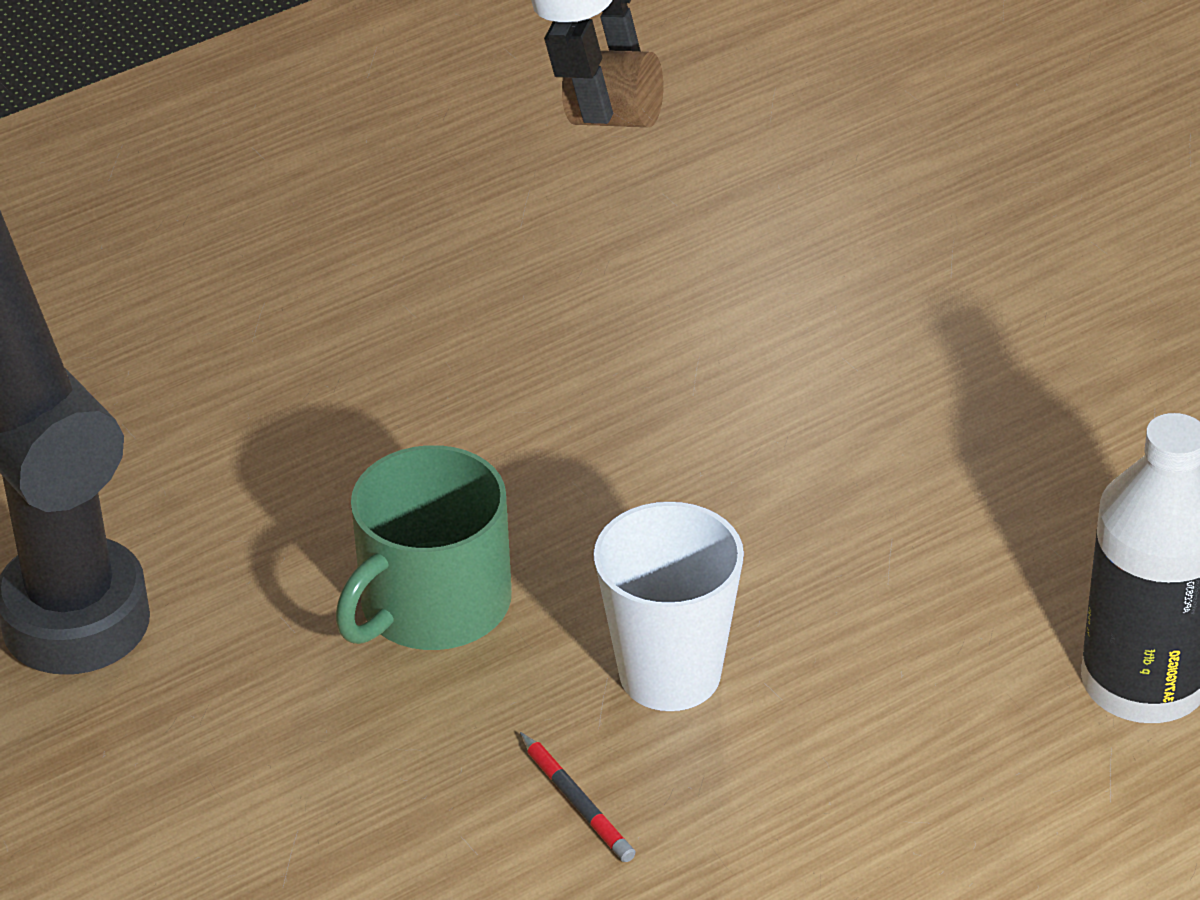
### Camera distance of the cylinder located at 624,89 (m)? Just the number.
1.8

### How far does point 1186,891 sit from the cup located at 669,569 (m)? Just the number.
0.3

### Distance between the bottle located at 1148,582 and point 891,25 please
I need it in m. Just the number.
0.6

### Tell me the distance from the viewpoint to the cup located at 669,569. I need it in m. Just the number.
1.8

